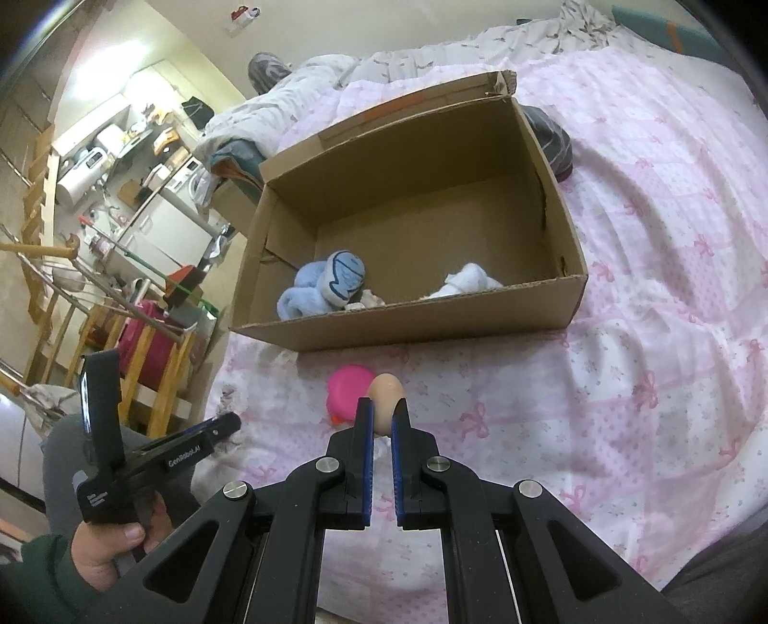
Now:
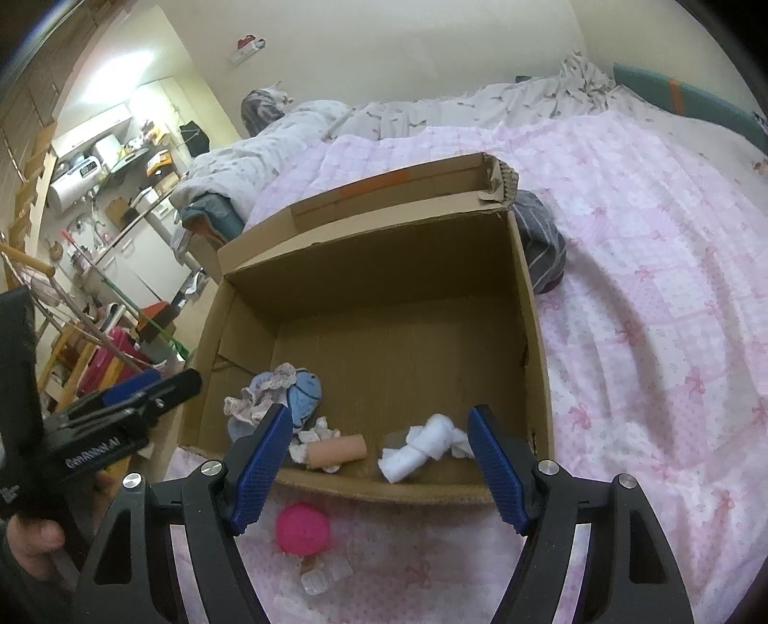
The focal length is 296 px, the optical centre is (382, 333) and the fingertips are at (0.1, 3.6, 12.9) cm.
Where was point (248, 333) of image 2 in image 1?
[291, 232]
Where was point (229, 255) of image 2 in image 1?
[268, 169]
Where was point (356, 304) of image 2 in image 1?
[388, 197]
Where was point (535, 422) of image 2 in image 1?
[564, 252]
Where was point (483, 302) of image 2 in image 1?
[502, 183]
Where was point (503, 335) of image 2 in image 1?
[523, 206]
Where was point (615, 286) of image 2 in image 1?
[617, 169]
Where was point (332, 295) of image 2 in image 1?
[367, 189]
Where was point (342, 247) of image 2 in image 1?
[372, 142]
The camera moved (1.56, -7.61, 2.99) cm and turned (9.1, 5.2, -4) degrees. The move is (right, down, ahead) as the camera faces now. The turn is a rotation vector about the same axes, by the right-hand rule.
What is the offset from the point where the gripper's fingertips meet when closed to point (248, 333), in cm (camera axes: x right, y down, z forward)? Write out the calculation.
Same point in image 1: (291, 232)
Lens distortion: too large to triangulate
Depth by eye ≈ 30.7 cm
Right of the camera ≈ -14.9 cm
Down from the camera ≈ 0.1 cm
From the fingertips = (right, down, depth) - fingertips = (-14.9, 0.1, 30.7) - (0.1, 3.6, 12.9) = (-15.0, -3.5, 17.8) cm
Is that point where the fingertips would close? no
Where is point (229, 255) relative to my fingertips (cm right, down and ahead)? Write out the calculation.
Same point in image 1: (268, 169)
Lens distortion: too large to triangulate
Depth by eye ≈ 29.1 cm
Right of the camera ≈ -17.1 cm
Down from the camera ≈ -8.7 cm
From the fingertips = (right, down, depth) - fingertips = (-17.1, -8.7, 29.1) - (0.1, 3.6, 12.9) = (-17.2, -12.3, 16.2) cm
Is that point where the fingertips would close? no
